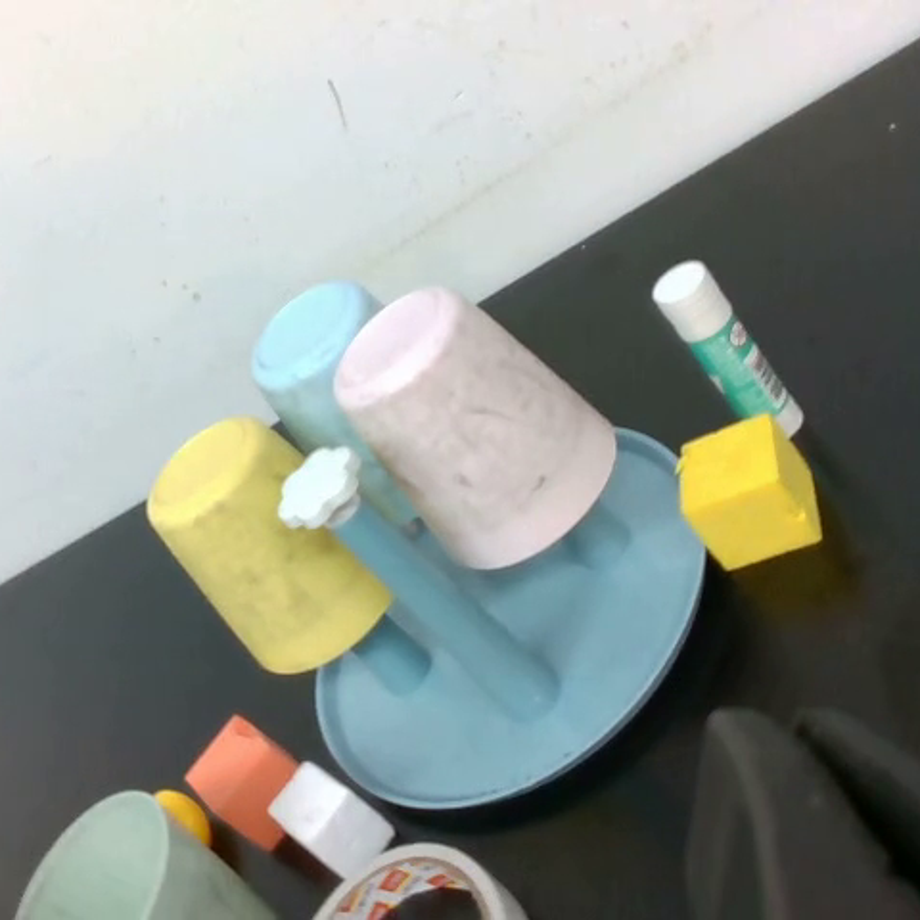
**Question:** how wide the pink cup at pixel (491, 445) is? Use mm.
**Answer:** 59

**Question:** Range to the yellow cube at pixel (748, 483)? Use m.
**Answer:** 0.371

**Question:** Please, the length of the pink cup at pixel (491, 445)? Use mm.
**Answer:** 93

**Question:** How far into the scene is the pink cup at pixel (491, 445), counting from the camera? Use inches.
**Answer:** 14.2

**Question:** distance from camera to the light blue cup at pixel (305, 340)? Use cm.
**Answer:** 41.3

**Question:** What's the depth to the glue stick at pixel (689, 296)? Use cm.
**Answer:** 38.6

